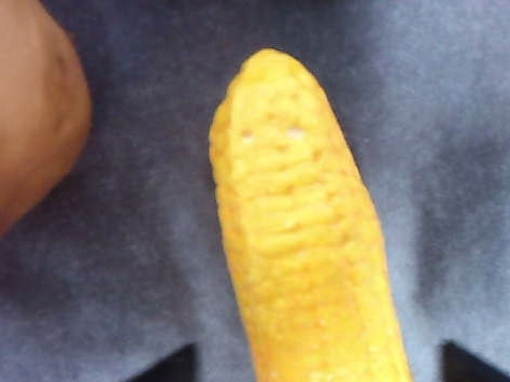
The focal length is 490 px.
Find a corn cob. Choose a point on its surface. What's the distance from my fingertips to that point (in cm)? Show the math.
Where the fingertips would meet: pixel (319, 358), depth ≈ 13.3 cm
Corn cob: pixel (316, 323), depth ≈ 10.8 cm
Ahead = object depth - fingertip depth = 10.8 - 13.3 = -2.5 cm
Right of the fingertips ≈ 0.0 cm
Down from the fingertips ≈ -1.3 cm
Straight-line distance = √(ahead² + right² + down²) = √((-2.5)² + 0.0² + (-1.3)²) = 2.8 cm
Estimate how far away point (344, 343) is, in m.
0.109
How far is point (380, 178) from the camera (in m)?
0.142
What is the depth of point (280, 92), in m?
0.107
